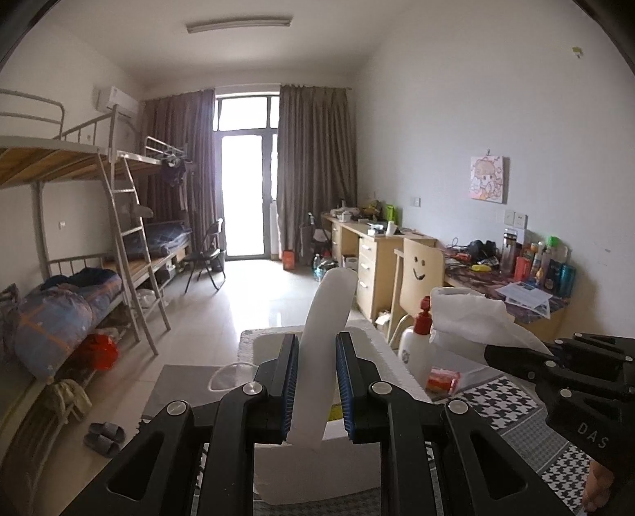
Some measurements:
Checking: how far is the white cloth at pixel (469, 318) from my camera right now? (in centimetres) Just the number.

10.4

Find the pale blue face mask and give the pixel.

no pale blue face mask in this image

